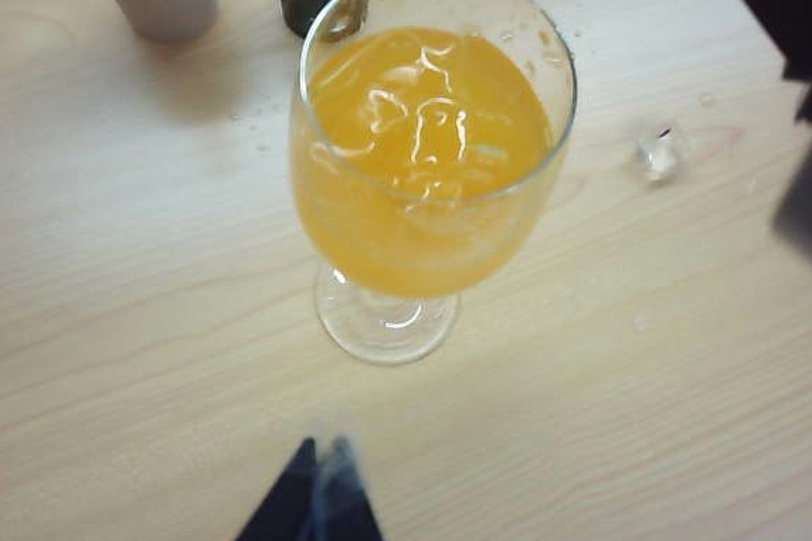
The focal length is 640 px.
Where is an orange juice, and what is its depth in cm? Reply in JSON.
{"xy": [434, 122], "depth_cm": 18.0}
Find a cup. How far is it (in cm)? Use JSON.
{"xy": [176, 14], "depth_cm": 35.7}
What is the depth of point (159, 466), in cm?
29.7
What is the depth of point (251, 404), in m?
0.31
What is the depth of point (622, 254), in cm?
34.8
